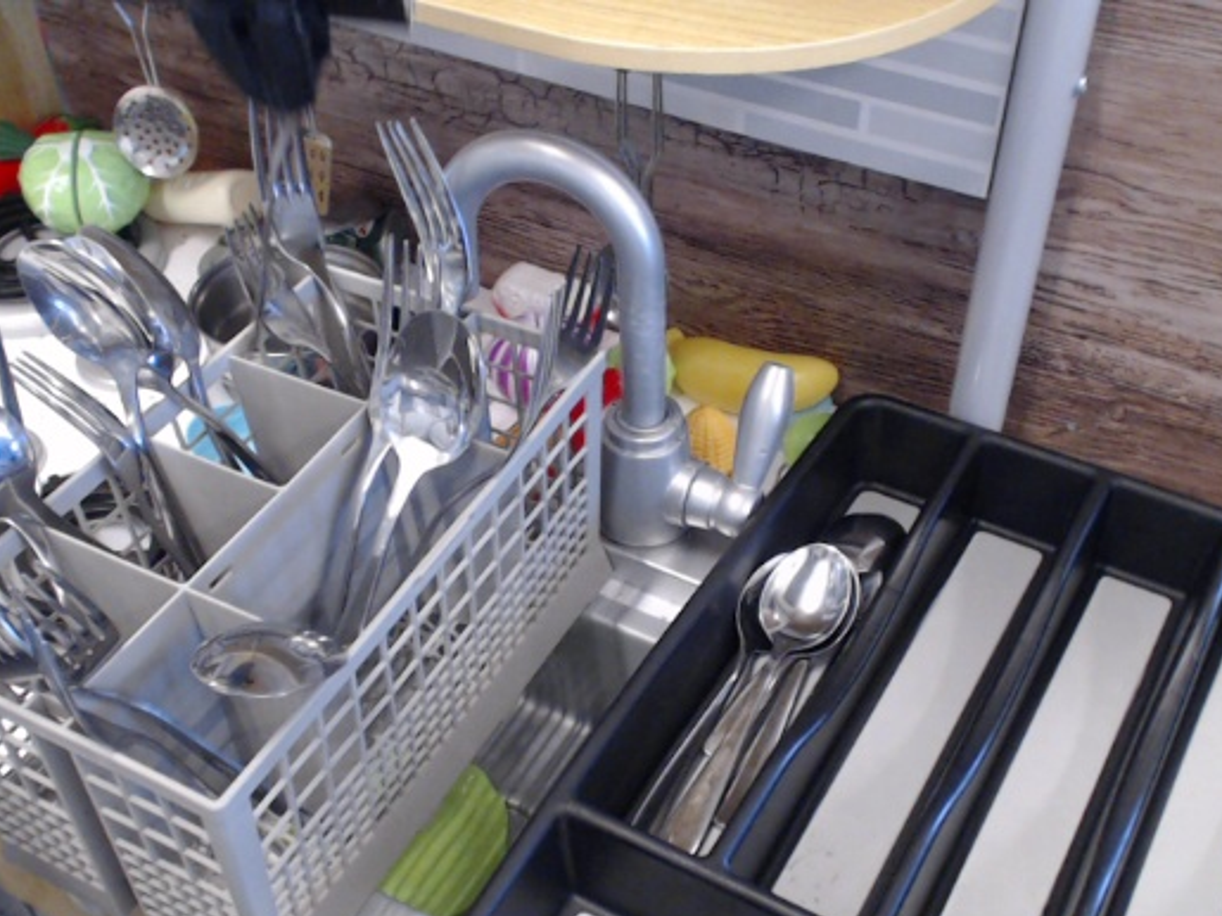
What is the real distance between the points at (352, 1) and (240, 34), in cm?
4.3
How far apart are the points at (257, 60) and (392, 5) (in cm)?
6.2
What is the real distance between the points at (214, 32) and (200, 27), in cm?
0.4
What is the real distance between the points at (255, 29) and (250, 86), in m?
0.018
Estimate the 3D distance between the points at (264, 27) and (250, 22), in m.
0.025
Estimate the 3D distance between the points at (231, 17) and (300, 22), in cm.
2.6
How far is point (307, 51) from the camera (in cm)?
44.8
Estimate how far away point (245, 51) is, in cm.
46.0
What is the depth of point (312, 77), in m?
0.462
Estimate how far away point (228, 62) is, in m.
0.460
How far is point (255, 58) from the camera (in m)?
0.469
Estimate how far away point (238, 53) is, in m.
0.455
